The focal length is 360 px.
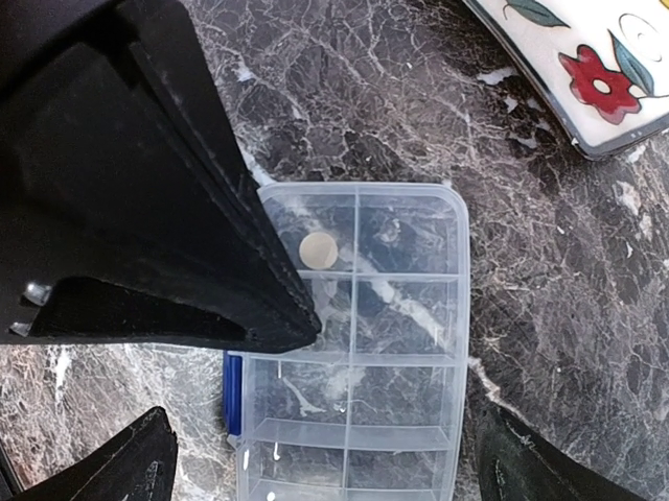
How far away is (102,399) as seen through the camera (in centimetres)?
12.0

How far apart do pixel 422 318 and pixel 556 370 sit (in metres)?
0.06

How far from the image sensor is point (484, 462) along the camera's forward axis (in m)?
0.09

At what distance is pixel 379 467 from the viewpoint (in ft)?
0.35

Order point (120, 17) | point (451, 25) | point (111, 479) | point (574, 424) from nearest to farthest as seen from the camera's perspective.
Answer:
point (120, 17)
point (111, 479)
point (574, 424)
point (451, 25)

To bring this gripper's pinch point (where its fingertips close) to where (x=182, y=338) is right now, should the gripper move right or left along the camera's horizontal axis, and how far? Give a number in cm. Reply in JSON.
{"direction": "left", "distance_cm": 3.1}

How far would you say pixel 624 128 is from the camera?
95 millimetres

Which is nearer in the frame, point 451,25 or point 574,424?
point 574,424

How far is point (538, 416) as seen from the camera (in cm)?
10.2

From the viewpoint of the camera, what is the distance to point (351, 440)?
0.344 ft

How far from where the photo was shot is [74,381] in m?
0.12

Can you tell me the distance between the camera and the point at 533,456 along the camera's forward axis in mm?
64

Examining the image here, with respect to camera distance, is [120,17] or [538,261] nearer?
[120,17]

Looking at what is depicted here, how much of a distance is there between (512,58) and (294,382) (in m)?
0.14

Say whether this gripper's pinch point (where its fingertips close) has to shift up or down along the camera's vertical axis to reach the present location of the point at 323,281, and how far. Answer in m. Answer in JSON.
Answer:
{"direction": "up", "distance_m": 0.042}

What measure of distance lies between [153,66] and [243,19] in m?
0.13

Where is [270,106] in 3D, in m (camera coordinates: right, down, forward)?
(-0.021, -0.056, 0.130)

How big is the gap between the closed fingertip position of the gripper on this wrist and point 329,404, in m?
0.02

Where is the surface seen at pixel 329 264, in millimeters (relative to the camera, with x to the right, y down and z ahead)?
(2, 4, 117)

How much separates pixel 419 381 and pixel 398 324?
0.81 inches

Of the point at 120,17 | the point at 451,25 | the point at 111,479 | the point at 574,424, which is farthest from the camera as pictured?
the point at 451,25

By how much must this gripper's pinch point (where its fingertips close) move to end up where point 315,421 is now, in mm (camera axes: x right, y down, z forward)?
(-4, 5, 18)

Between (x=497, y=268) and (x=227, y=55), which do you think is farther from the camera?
(x=227, y=55)

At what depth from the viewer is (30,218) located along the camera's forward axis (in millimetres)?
23

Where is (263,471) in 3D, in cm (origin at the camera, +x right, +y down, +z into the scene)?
(-2.2, 7.8, 11.0)
